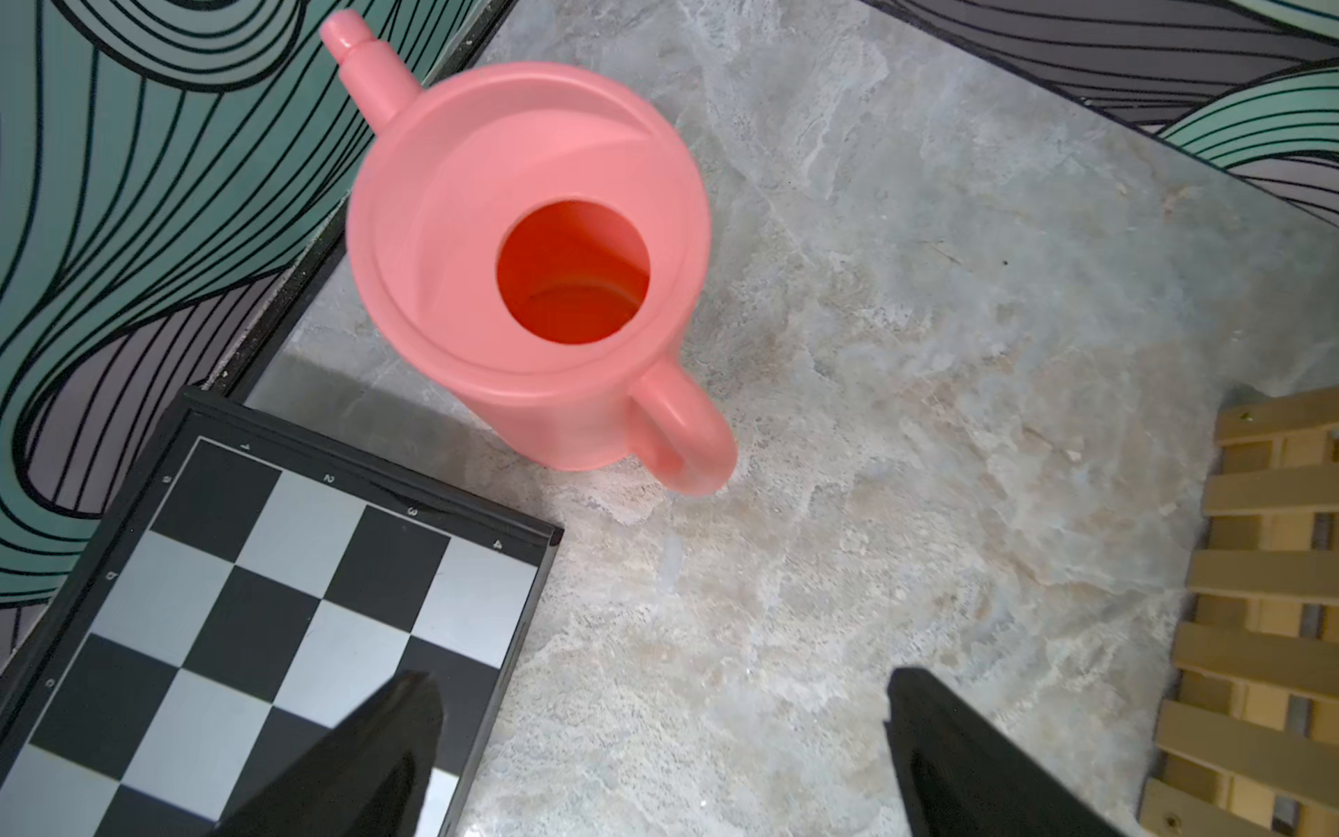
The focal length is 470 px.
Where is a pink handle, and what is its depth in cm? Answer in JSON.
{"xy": [681, 437], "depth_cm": 13.4}
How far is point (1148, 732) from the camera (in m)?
0.220
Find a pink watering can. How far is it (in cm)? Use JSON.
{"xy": [532, 222], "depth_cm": 12.9}
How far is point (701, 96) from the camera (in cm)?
27.8
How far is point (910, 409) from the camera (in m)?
0.245
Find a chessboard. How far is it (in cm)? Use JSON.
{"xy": [286, 570], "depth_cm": 17.5}
